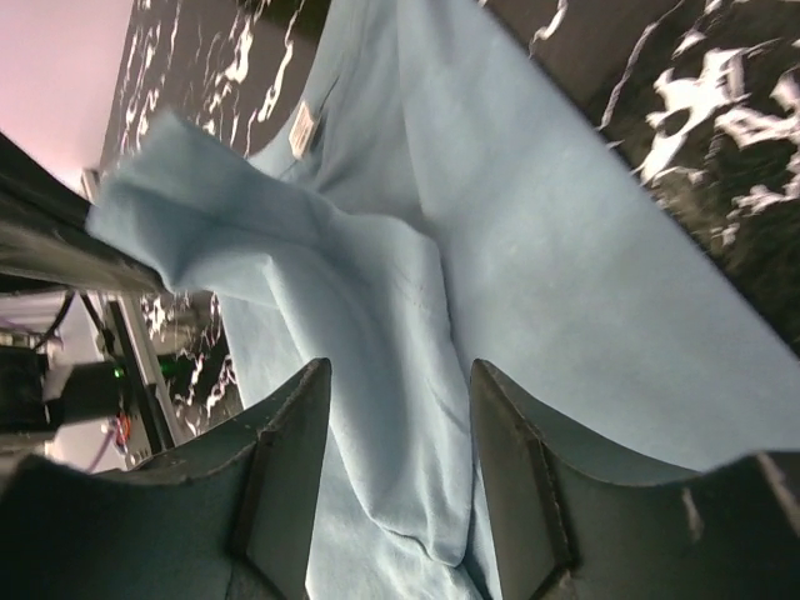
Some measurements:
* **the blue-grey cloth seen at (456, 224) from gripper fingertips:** 0.074 meters
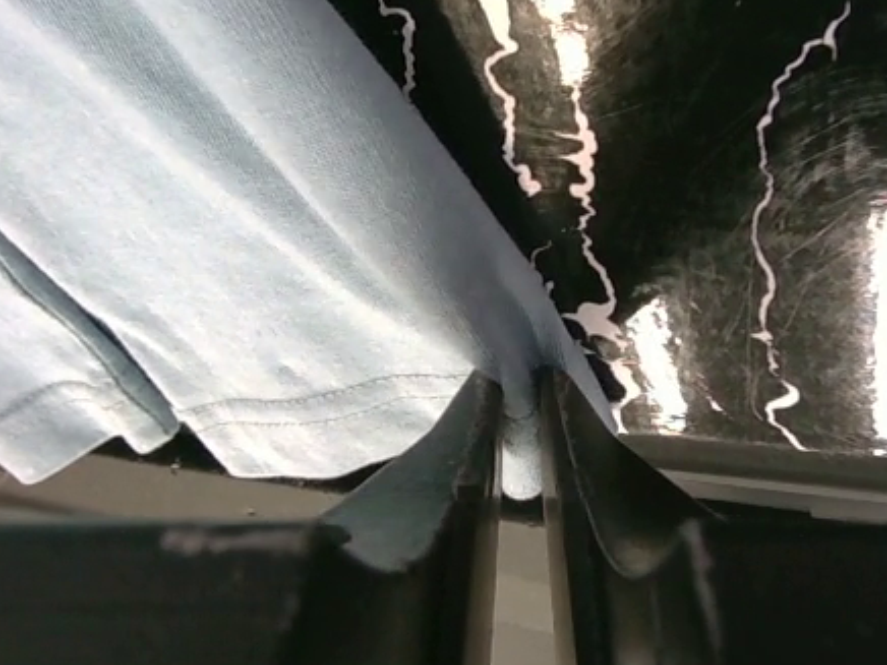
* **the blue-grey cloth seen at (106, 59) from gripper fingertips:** 0.088 meters
